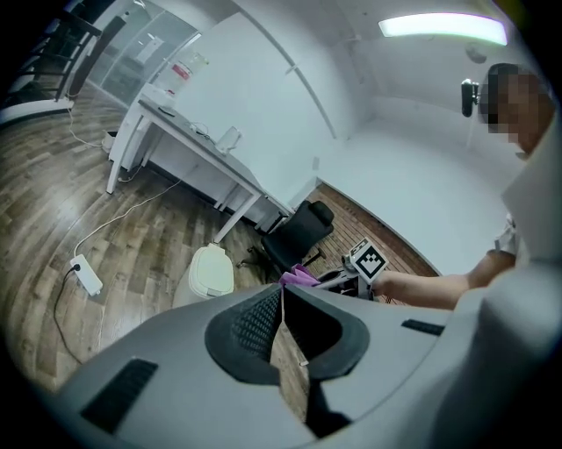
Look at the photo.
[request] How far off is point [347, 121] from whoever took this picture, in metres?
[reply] 1.76 m.
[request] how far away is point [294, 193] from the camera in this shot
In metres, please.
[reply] 2.21 m.
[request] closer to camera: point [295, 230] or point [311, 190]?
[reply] Point [295, 230].
